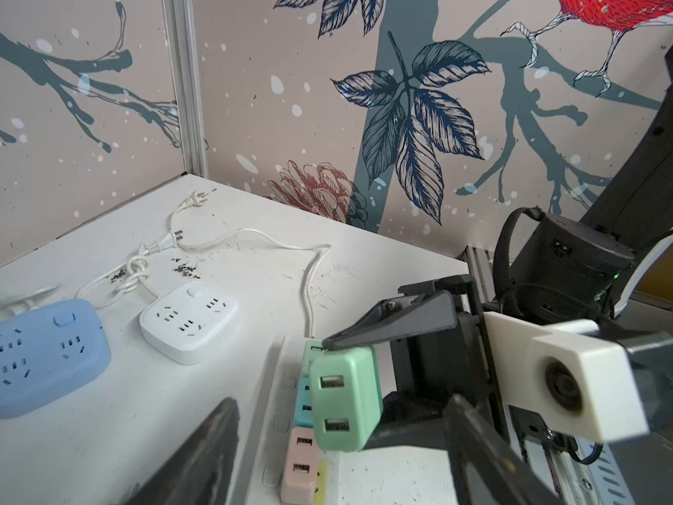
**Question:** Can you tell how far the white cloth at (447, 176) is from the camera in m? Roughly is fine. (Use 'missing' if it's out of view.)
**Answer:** missing

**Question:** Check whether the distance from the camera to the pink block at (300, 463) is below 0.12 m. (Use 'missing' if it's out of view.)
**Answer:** no

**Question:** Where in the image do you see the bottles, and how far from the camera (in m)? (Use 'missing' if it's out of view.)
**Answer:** missing

